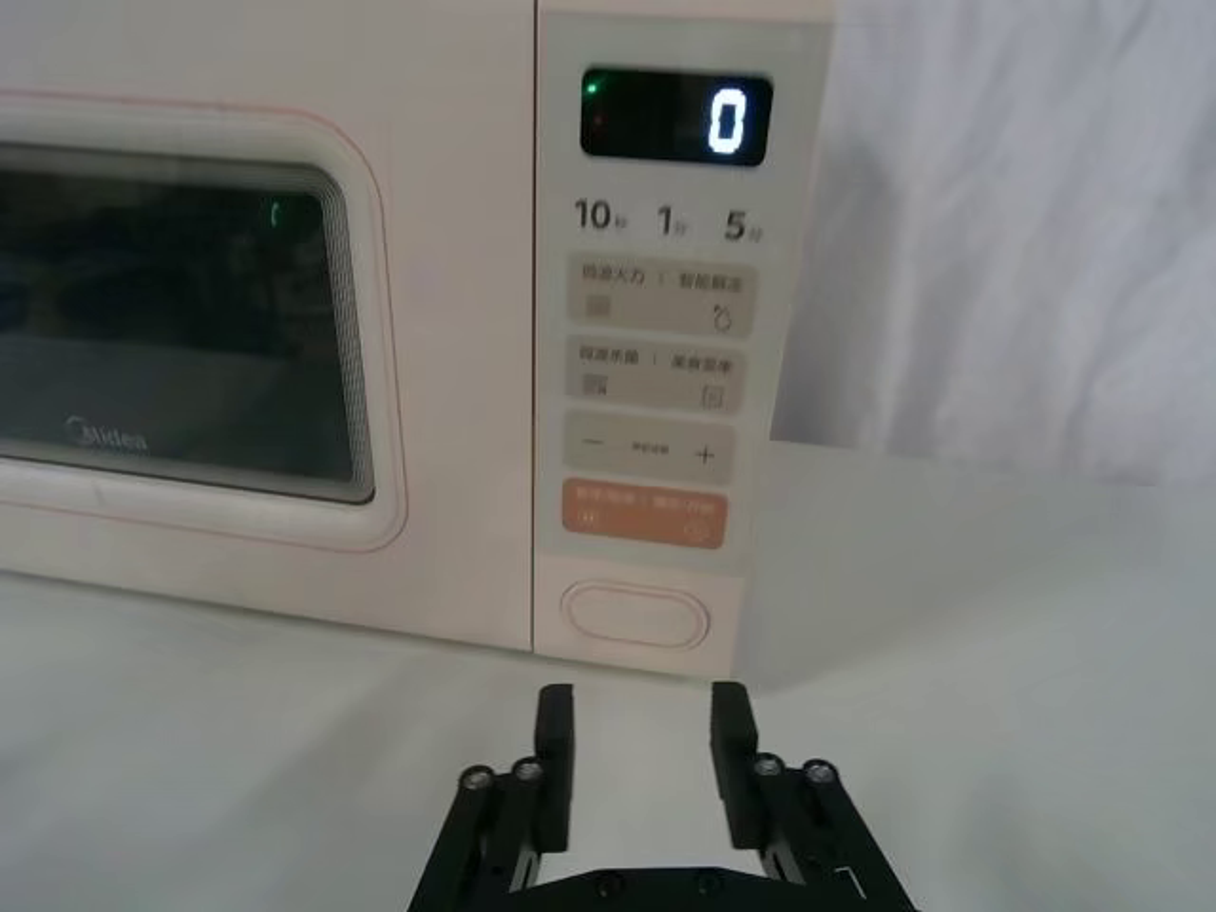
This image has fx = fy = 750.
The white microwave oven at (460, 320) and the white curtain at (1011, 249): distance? 43.8 cm
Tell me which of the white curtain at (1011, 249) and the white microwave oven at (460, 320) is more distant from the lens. the white curtain
